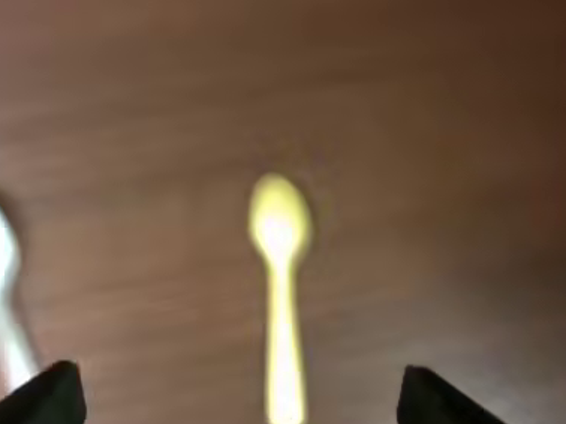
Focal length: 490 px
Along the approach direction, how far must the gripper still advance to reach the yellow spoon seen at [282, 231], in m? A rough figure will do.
Roughly 0.20 m ahead of the tips.
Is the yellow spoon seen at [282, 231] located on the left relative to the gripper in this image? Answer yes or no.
no
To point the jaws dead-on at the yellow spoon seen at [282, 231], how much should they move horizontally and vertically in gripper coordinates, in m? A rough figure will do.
The gripper should go 0.02 m right and 0.07 m down.
